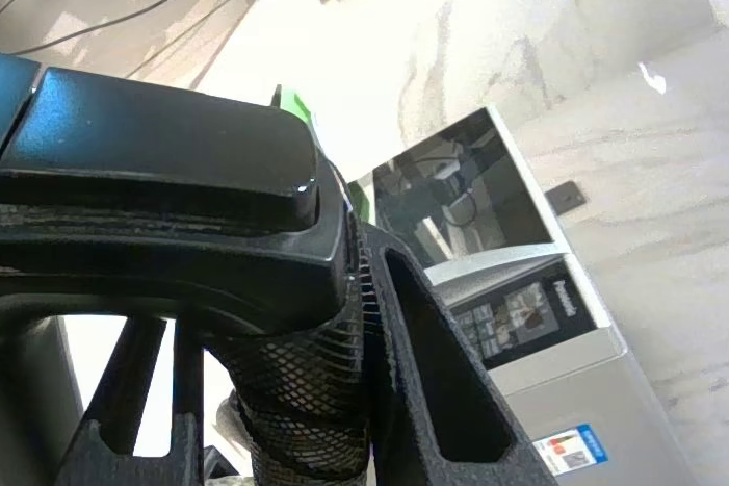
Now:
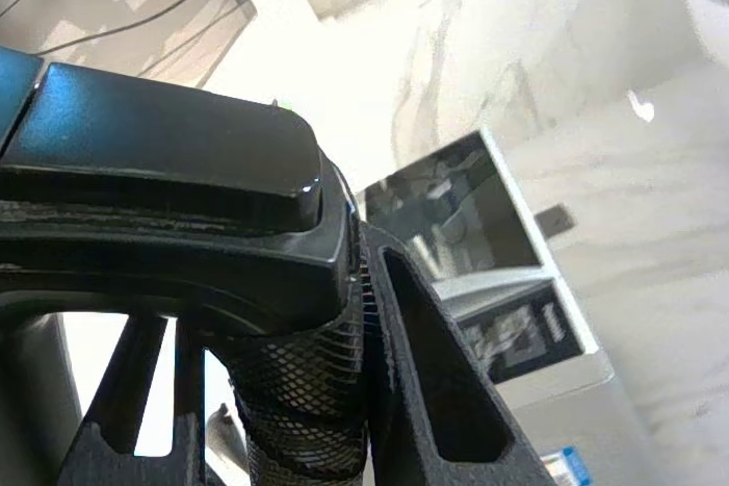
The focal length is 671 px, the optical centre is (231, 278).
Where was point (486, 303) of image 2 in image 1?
[496, 281]
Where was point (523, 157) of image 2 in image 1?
[532, 134]
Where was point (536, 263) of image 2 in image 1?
[547, 239]
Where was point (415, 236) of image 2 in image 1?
[424, 218]
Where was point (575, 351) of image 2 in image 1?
[588, 326]
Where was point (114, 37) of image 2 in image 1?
[116, 28]
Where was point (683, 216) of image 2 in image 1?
[698, 188]
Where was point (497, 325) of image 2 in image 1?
[508, 302]
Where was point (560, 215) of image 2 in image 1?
[571, 192]
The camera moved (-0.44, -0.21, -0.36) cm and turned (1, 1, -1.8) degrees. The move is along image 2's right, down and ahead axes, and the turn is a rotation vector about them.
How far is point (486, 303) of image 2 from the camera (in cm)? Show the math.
Match in image 1: (496, 281)
Lens distortion: small
Without the rotation = (496, 281) rotated by (-1, -1, 1.8) degrees = (482, 301)
Shift in x = 482 - 486 = -4 px, too small to triangulate
Depth by eye: about 58.8 cm
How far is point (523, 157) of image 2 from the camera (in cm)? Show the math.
Match in image 1: (532, 134)
Lens distortion: small
Without the rotation = (532, 134) rotated by (-1, -1, 1.8) degrees = (521, 156)
Shift in x = 521 - 523 = -2 px, too small to triangulate
Depth by eye: about 154.6 cm
